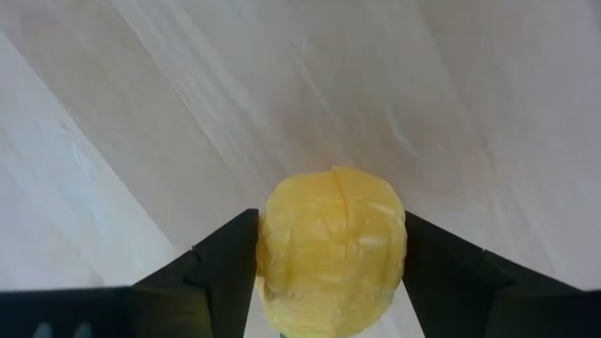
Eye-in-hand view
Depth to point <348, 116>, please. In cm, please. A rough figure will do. 12
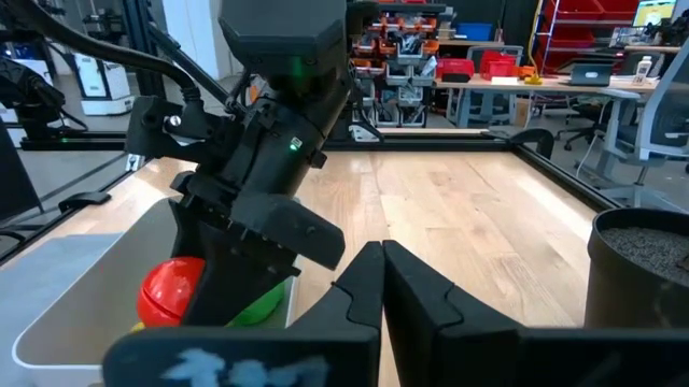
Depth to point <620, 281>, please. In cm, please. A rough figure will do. 23
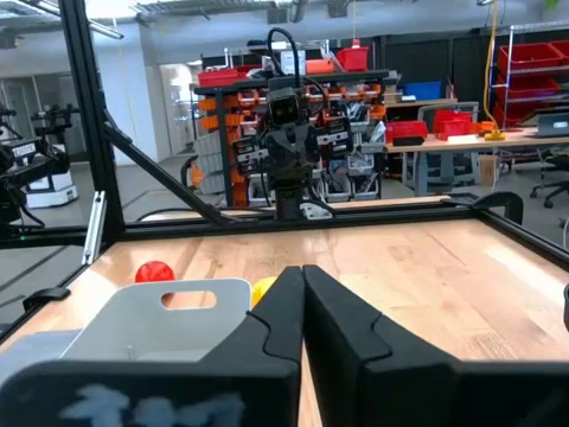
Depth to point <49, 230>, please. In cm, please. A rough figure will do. 77
